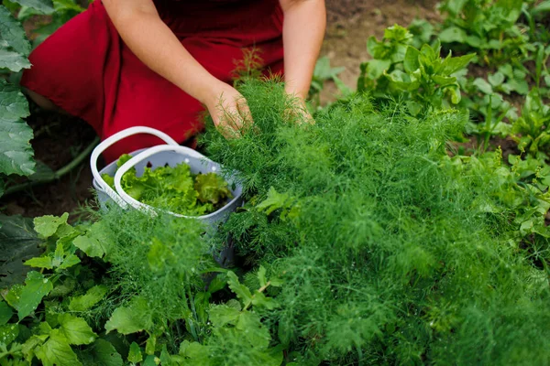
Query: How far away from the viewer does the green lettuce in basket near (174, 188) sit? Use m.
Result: 1.46m
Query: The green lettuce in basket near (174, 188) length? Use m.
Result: 0.24m
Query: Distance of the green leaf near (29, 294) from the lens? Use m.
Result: 1.31m
